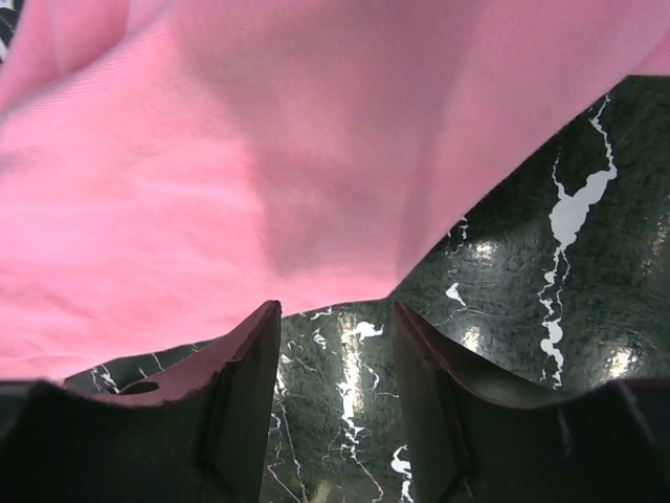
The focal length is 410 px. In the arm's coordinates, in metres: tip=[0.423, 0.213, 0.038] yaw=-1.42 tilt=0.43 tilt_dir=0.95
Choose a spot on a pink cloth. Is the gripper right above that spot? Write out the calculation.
Pink cloth: pixel (210, 157)
Spot straight below the gripper: (348, 281)
Gap right in the picture: about -0.040 m
Gap up in the picture: about 0.053 m
Picture right, in the arm's axes = (cos(yaw), sin(yaw)) = (cos(-1.42), sin(-1.42)) = (0.150, -0.989)
Picture up, in the arm's axes = (-sin(yaw), cos(yaw)) = (0.989, 0.150)
Move = gap right * picture right + gap up * picture up = -0.040 * (0.150, -0.989) + 0.053 * (0.989, 0.150) = (0.046, 0.048) m
New position = tip + move = (0.423, 0.213) + (0.046, 0.048) = (0.469, 0.261) m
Distance to move = sqrt(0.046^2 + 0.048^2) = 0.066 m
Lined up (within 0.02 m)? 0.066 >= 0.02, so no
